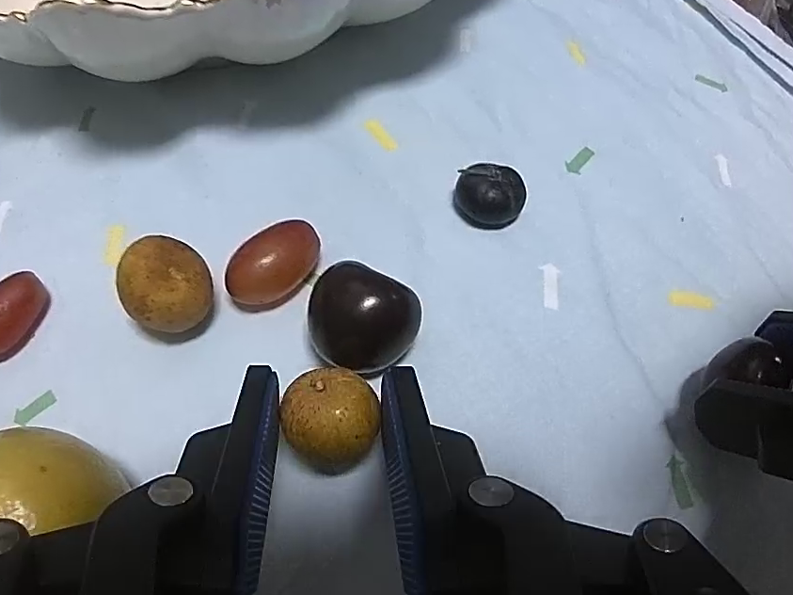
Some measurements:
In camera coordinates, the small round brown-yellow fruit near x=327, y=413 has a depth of 118 millimeters.
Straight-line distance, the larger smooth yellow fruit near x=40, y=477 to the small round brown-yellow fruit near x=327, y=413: 62 millimeters.
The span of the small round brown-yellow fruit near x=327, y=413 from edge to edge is 22 millimeters.
